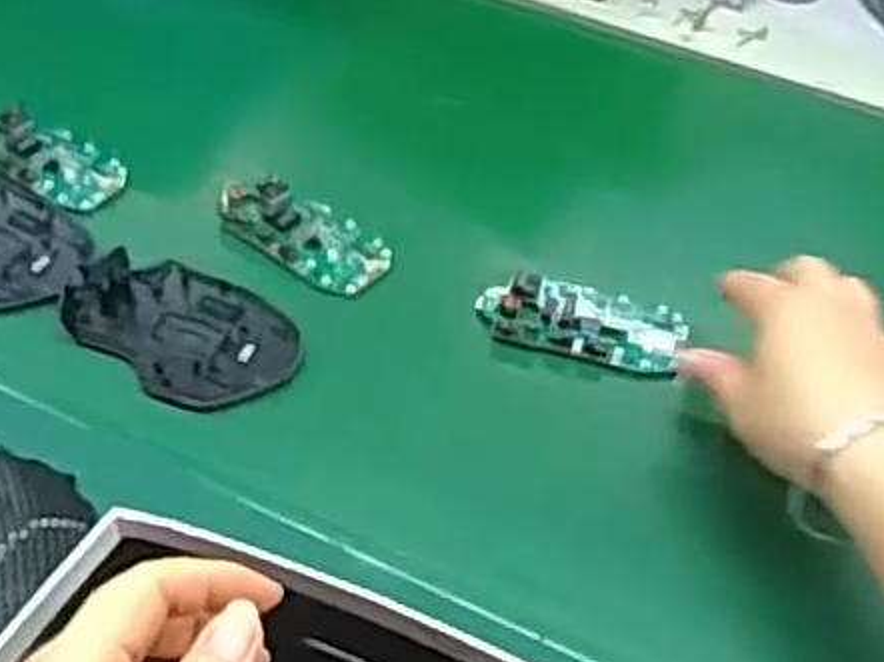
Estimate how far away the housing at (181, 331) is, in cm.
61.5
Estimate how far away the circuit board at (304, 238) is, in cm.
65.4
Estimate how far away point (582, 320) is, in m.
0.61
